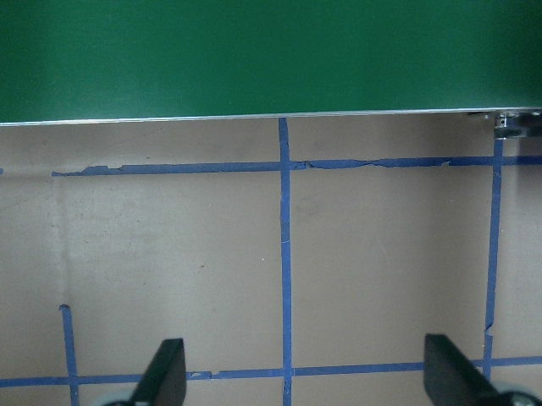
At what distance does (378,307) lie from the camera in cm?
45.4

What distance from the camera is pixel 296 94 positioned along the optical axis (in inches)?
13.64

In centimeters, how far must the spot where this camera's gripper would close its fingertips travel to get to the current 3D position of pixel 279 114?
23.1

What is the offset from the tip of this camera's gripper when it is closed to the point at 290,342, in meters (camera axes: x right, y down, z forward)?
(0.010, 0.103, 0.295)

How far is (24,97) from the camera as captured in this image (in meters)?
0.340

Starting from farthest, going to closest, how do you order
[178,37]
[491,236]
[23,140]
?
[491,236] > [23,140] > [178,37]

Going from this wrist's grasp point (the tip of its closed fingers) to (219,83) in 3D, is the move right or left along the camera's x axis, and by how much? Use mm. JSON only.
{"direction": "left", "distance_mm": 58}

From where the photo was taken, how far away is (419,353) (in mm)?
463

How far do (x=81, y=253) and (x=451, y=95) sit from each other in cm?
40.9

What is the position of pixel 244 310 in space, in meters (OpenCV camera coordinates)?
(-0.032, 0.122, 0.448)

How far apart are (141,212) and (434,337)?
0.354m

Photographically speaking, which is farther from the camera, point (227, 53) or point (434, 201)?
point (434, 201)

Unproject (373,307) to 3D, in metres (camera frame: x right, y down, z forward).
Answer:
(0.117, 0.119, 0.454)

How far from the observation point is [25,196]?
0.421 metres

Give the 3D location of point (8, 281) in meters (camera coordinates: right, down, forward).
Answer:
(-0.291, 0.085, 0.433)

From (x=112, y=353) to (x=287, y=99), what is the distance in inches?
13.60

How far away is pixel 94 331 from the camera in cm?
44.5

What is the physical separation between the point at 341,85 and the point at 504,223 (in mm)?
258

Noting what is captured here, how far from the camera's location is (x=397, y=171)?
43.3 centimetres

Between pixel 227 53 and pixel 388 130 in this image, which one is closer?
pixel 227 53

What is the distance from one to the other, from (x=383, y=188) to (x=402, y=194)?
0.023 m

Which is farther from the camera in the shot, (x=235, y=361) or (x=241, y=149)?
(x=235, y=361)

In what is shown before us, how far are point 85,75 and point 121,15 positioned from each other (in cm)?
6.0

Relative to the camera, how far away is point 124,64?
34.1 centimetres

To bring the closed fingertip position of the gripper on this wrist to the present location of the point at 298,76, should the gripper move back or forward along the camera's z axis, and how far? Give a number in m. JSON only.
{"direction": "forward", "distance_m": 0.186}

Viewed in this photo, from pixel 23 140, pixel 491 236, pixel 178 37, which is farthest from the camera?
pixel 491 236

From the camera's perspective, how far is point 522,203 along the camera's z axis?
44.3 cm
